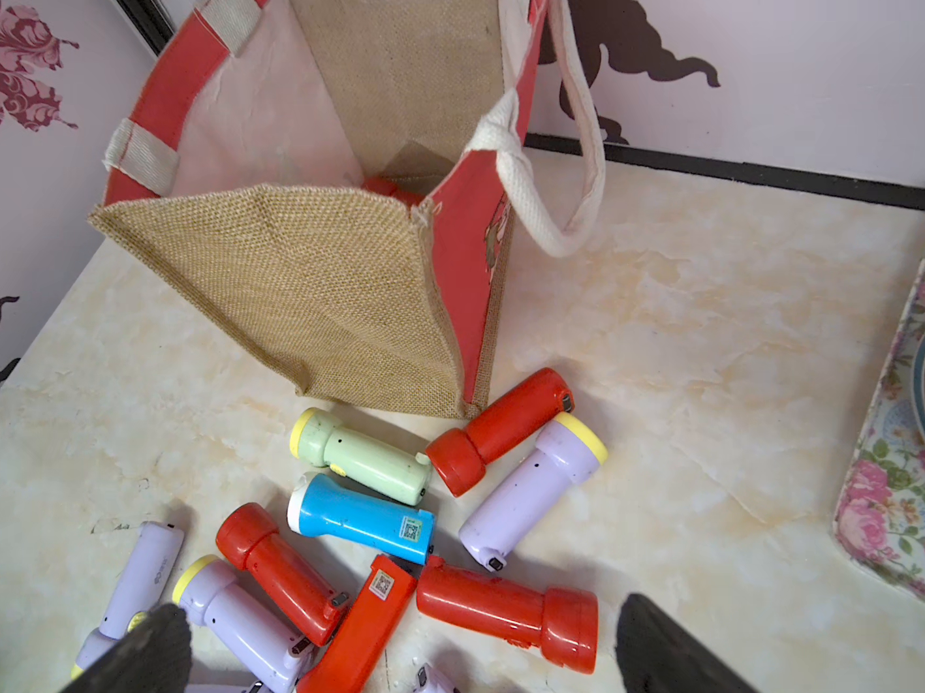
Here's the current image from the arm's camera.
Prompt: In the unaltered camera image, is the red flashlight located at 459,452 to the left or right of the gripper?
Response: right

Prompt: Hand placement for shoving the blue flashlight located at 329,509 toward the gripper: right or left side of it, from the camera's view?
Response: left

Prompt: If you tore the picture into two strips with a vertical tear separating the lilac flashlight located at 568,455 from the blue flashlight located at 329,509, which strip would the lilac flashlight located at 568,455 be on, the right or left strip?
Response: right

